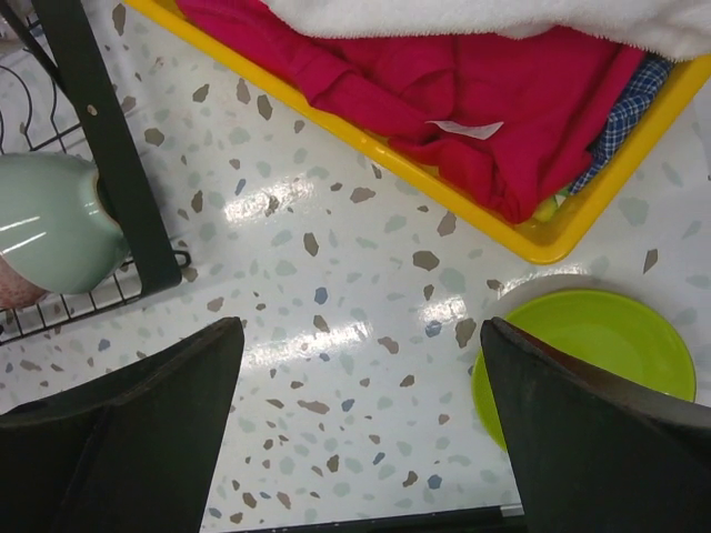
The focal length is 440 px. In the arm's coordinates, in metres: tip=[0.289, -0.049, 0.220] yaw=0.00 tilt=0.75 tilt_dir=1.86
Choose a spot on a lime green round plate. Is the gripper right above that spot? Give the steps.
Lime green round plate: at (603, 328)
Where the gripper would land: (431, 252)
Offset right in the image ≈ 0.128 m
Offset up in the image ≈ -0.050 m
Image right, in the arm's axes = (cos(yaw), sin(yaw)) = (cos(0.00), sin(0.00)) = (1.000, 0.000)
Image up, in the arm's axes = (-sin(yaw), cos(yaw)) = (0.000, 1.000)
Move = offset right × image right + offset up × image up = 0.128 × (1.000, 0.000) + (-0.050) × (0.000, 1.000) = (0.128, -0.050) m
Target = tip + move = (0.289, -0.049) + (0.128, -0.050) = (0.417, -0.099) m
Distance to move = √(0.128² + (-0.050)²) = 0.137 m
Lined up (within 0.02 m)? 0.137 ≥ 0.02, so no
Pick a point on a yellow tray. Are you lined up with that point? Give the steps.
Yellow tray: at (539, 243)
Where the gripper would land: (431, 252)
Offset right in the image ≈ 0.074 m
Offset up in the image ≈ 0.015 m
Image right, in the arm's axes = (cos(yaw), sin(yaw)) = (cos(0.00), sin(0.00)) = (1.000, 0.000)
Image up, in the arm's axes = (-sin(yaw), cos(yaw)) = (0.000, 1.000)
Move = offset right × image right + offset up × image up = 0.074 × (1.000, 0.000) + 0.015 × (0.000, 1.000) = (0.074, 0.015) m
Target = tip + move = (0.289, -0.049) + (0.074, 0.015) = (0.363, -0.034) m
Distance to move = √(0.074² + 0.015²) = 0.076 m
Lined up (within 0.02 m)? 0.076 ≥ 0.02, so no
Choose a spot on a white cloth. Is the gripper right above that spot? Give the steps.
White cloth: at (672, 28)
Where the gripper would land: (431, 252)
Offset right in the image ≈ 0.129 m
Offset up in the image ≈ 0.129 m
Image right, in the arm's axes = (cos(yaw), sin(yaw)) = (cos(0.00), sin(0.00)) = (1.000, 0.000)
Image up, in the arm's axes = (-sin(yaw), cos(yaw)) = (0.000, 1.000)
Move = offset right × image right + offset up × image up = 0.129 × (1.000, 0.000) + 0.129 × (0.000, 1.000) = (0.129, 0.129) m
Target = tip + move = (0.289, -0.049) + (0.129, 0.129) = (0.418, 0.080) m
Distance to move = √(0.129² + 0.129²) = 0.182 m
Lined up (within 0.02 m)? 0.182 ≥ 0.02, so no
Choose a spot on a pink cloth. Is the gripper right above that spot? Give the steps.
Pink cloth: at (553, 83)
Where the gripper would land: (431, 252)
Offset right in the image ≈ 0.076 m
Offset up in the image ≈ 0.109 m
Image right, in the arm's axes = (cos(yaw), sin(yaw)) = (cos(0.00), sin(0.00)) = (1.000, 0.000)
Image up, in the arm's axes = (-sin(yaw), cos(yaw)) = (0.000, 1.000)
Move = offset right × image right + offset up × image up = 0.076 × (1.000, 0.000) + 0.109 × (0.000, 1.000) = (0.076, 0.109) m
Target = tip + move = (0.289, -0.049) + (0.076, 0.109) = (0.365, 0.060) m
Distance to move = √(0.076² + 0.109²) = 0.133 m
Lined up (within 0.02 m)? 0.133 ≥ 0.02, so no
